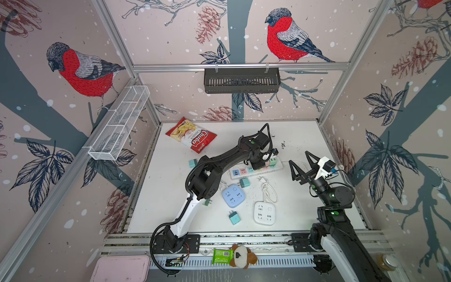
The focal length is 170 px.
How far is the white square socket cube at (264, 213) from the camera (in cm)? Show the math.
True size ≈ 10.3 cm
Edge pixels: (254, 213), (275, 213)
Size in pixels = 275 - 254 = 21 px
Distance from the camera = focal length * true size / size in pixels = 170 * 10.3 / 21 = 83.4 cm
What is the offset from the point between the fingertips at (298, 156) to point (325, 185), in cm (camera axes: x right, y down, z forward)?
7.6, 10.0, -6.9
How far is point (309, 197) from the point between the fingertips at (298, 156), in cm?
17.6
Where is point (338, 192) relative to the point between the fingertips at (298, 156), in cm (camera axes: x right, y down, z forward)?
7.3, 10.2, -14.7
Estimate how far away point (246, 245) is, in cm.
76.1
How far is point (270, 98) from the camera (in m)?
1.143
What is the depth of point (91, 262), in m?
0.682
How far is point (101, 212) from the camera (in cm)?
74.3
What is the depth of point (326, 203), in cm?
62.9
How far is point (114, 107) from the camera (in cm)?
79.4
